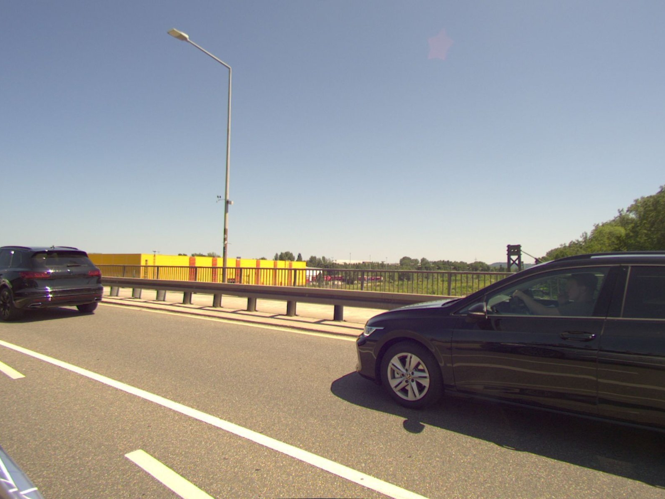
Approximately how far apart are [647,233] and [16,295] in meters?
89.2

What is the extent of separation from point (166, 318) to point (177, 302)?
293 centimetres

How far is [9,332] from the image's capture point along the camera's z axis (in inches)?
311

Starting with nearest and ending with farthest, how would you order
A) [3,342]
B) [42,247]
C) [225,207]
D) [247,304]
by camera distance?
1. [3,342]
2. [42,247]
3. [247,304]
4. [225,207]

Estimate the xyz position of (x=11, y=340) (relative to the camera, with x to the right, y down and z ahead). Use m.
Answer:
(-5.59, 1.55, 7.12)

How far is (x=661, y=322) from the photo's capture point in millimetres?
3139

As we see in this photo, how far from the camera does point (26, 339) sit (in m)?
7.21

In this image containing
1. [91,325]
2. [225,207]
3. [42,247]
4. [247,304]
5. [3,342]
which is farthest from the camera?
[225,207]

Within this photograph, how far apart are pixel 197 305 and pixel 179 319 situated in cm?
231

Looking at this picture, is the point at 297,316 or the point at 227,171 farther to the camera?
the point at 227,171

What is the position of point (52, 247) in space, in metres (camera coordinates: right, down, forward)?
(-6.61, -0.04, 9.64)

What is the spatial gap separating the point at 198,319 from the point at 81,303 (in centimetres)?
260

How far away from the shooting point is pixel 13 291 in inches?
347

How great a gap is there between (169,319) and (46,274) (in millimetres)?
2689

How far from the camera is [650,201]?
71.8 m

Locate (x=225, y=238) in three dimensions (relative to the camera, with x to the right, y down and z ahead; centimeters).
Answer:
(-399, -39, 1537)

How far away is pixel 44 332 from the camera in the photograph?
799cm

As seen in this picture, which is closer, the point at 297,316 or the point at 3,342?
the point at 3,342

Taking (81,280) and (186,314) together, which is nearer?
(81,280)

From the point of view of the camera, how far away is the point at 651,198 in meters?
72.7

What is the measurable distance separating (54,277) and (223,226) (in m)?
6.90

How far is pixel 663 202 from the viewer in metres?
70.1

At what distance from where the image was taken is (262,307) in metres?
11.1
